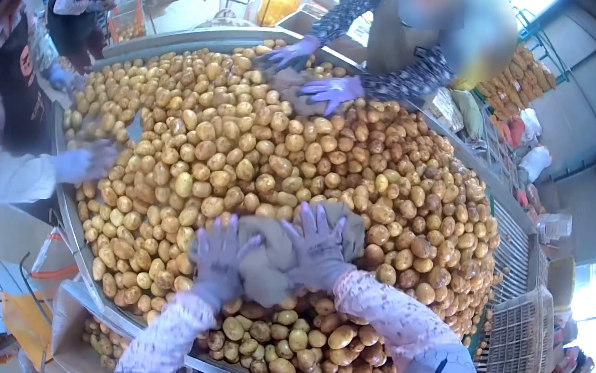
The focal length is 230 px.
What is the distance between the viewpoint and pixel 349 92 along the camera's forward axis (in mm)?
579

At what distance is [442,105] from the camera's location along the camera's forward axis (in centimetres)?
146.1

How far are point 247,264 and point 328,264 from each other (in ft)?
0.489

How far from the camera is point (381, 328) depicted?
0.987 ft

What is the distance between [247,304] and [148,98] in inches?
23.04

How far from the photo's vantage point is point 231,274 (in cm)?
38.1

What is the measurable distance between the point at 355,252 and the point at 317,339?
19.6 cm

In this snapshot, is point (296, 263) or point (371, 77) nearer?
point (296, 263)

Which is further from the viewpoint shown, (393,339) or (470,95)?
(470,95)

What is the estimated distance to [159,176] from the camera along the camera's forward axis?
0.449 metres

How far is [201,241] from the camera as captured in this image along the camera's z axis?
0.400 meters

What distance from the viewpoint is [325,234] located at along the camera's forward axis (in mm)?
437

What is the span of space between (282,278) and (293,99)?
1.429 ft

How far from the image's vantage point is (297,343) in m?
0.385

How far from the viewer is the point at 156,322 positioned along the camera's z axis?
263 millimetres

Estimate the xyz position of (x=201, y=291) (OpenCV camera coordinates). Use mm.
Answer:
(-160, 171, 337)

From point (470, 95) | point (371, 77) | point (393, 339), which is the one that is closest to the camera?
point (393, 339)

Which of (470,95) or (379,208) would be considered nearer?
(379,208)

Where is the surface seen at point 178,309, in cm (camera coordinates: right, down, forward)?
(-18.9, 19.1, 29.7)

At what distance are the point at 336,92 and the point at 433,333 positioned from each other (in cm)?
57.2

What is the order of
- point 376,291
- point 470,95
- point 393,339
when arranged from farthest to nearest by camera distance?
point 470,95, point 376,291, point 393,339

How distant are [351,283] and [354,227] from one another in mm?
125

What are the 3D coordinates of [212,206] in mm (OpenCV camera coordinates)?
(-175, 40, 455)
